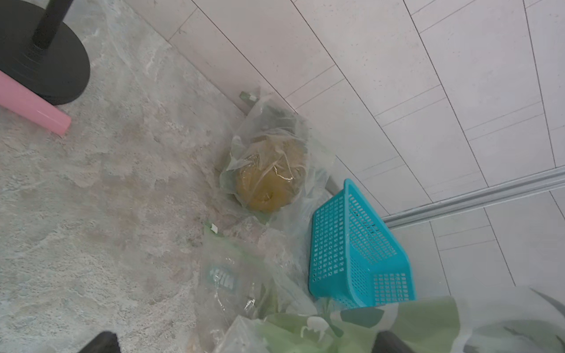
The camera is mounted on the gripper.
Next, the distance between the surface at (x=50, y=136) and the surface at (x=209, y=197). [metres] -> Estimated: 0.216 metres.
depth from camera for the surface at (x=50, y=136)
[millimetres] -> About 284 millimetres from the camera.
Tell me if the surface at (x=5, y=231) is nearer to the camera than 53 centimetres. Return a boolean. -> true
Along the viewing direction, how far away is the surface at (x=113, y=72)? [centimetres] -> Roughly 36.9 centimetres from the viewpoint.
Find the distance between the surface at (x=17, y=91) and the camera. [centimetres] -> Approximately 24.9 centimetres.
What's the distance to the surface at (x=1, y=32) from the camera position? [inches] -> Roughly 10.3 inches.
